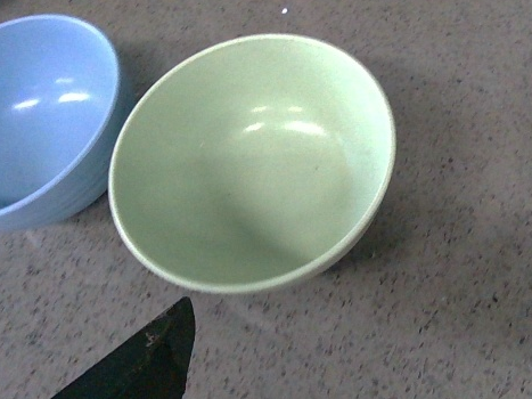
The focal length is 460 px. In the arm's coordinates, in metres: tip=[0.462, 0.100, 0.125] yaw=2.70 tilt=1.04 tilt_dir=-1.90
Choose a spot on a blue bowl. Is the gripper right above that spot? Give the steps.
Blue bowl: pixel (50, 94)
Spot straight below the gripper: (397, 387)
Gap right in the picture: about -0.214 m
Gap up in the picture: about 0.177 m
Picture right, in the arm's axes = (cos(yaw), sin(yaw)) = (cos(2.70), sin(2.70)) = (-0.904, 0.427)
Picture up, in the arm's axes = (-sin(yaw), cos(yaw)) = (-0.427, -0.904)
Move = gap right * picture right + gap up * picture up = -0.214 * (-0.904, 0.427) + 0.177 * (-0.427, -0.904) = (0.118, -0.251) m
Goal = tip + move = (0.462, 0.100) + (0.118, -0.251) = (0.580, -0.151) m
Length of the move = sqrt(0.118^2 + (-0.251)^2) = 0.277 m
Lined up (within 0.02 m)? 0.277 >= 0.02, so no
